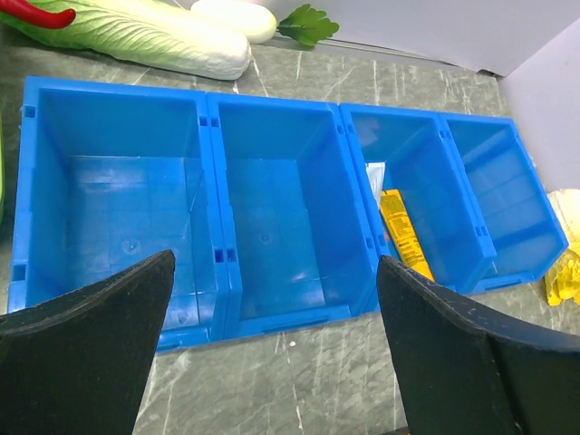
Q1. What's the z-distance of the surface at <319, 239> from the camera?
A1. 0.444 meters

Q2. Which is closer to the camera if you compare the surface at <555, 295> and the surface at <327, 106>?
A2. The surface at <327, 106>

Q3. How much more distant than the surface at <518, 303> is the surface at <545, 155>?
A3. 0.176 meters

